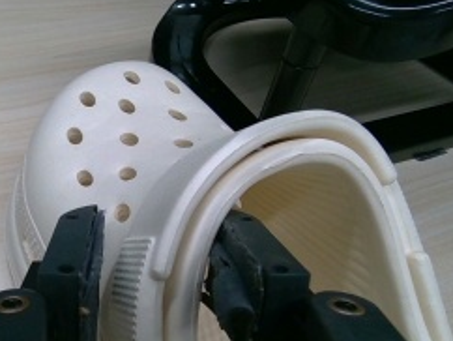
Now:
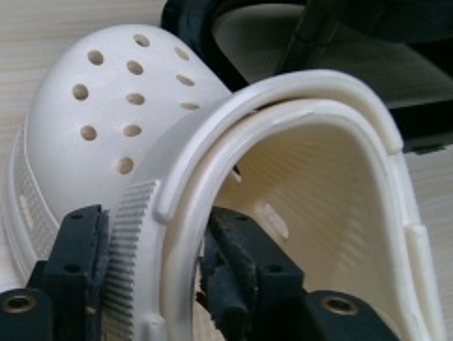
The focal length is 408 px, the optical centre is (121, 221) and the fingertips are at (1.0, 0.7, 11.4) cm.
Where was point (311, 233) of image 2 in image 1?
[314, 261]
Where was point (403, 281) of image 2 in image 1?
[410, 313]
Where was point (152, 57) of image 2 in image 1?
[143, 93]
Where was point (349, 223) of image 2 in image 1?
[350, 253]
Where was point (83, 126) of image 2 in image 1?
[79, 171]
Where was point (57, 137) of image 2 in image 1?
[54, 184]
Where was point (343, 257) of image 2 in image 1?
[348, 286]
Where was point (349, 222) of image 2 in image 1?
[350, 252]
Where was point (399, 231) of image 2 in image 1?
[402, 261]
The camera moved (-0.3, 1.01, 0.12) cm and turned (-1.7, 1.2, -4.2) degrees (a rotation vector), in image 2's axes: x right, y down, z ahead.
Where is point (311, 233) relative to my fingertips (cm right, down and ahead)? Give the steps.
Same point in image 1: (314, 261)
Lens distortion: small
Corrected for the turn = (314, 261) rotated by (1.7, -1.2, 4.2) degrees = (300, 262)
Parallax in y = 262 − 233 = 29 px
Pixels from centre = 262 − 221 = 41 px
Depth = (focal length × move down − pixels from centre × move ahead) / parallax = (408 × 1.01 − 41 × 0.12) / 29 = (412.08 − 4.92) / 29 = 407.16 / 29 = 14.0 cm
Right of the camera = (x − centre x) × depth / focal length = (311 − 121) × 14.0 / 408 = 6.5 cm
Down from the camera = (y − centre y) × depth / focal length = (233 − 221) × 14.0 / 408 = 0.4 cm
Offset = (right, down, depth) − fingertips = (6.5, 0.4, 14.0) − (1.0, 0.7, 11.4) = (5.5, -0.3, 2.6) cm
Between the fingers? no
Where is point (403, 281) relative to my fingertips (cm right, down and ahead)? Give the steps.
Same point in image 1: (410, 313)
Lens distortion: small
Corrected for the turn = (410, 313) rotated by (1.7, -1.2, 4.2) degrees = (389, 319)
Parallax in y = 319 − 281 = 38 px
Pixels from centre = 319 − 221 = 98 px
Depth = (focal length × move down − pixels from centre × move ahead) / parallax = (408 × 1.01 − 98 × 0.12) / 38 = (412.08 − 11.76) / 38 = 400.32 / 38 = 10.5 cm
Right of the camera = (x − centre x) × depth / focal length = (403 − 121) × 10.5 / 408 = 7.3 cm
Down from the camera = (y − centre y) × depth / focal length = (281 − 221) × 10.5 / 408 = 1.5 cm
Offset = (right, down, depth) − fingertips = (7.3, 1.5, 10.5) − (1.0, 0.7, 11.4) = (6.3, 0.8, -0.9) cm
Between the fingers? no
